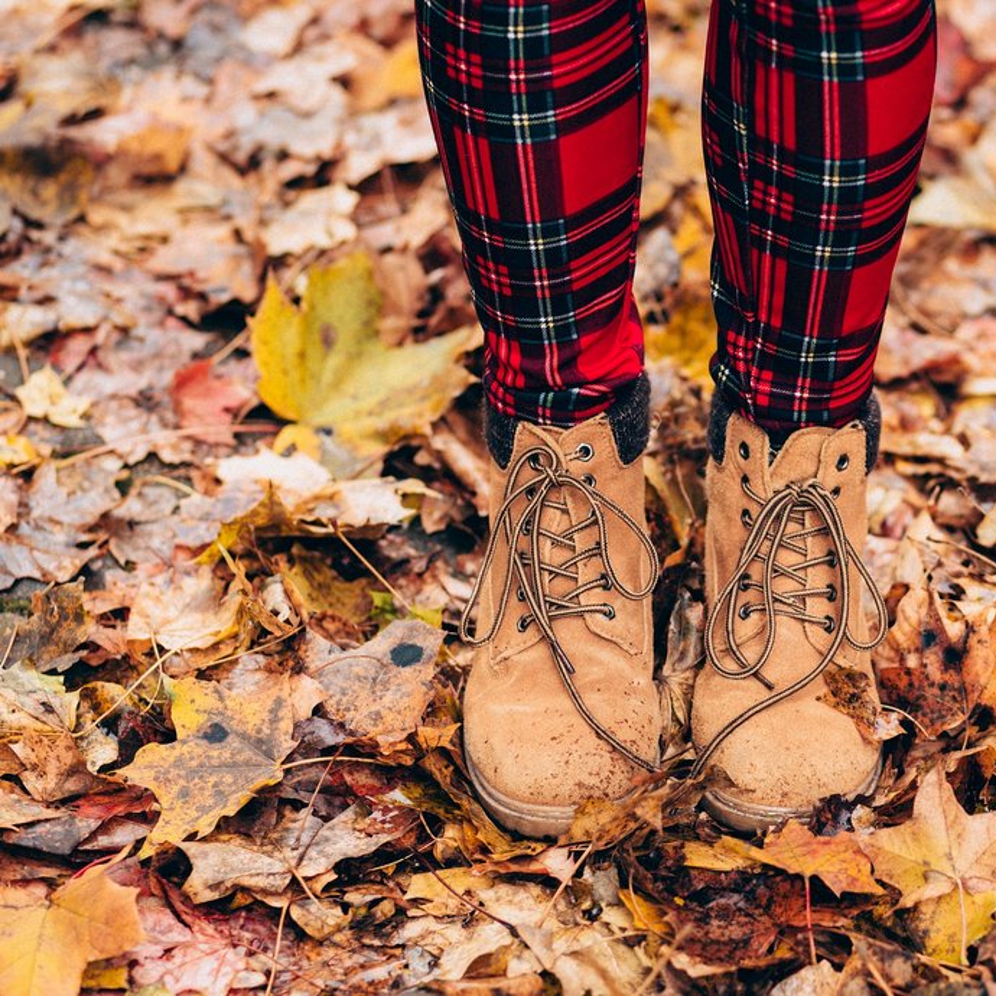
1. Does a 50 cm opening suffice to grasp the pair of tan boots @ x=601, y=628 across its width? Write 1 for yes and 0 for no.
1
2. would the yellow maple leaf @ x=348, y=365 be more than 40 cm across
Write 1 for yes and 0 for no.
0
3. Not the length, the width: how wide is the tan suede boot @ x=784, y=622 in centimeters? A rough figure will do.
10 cm
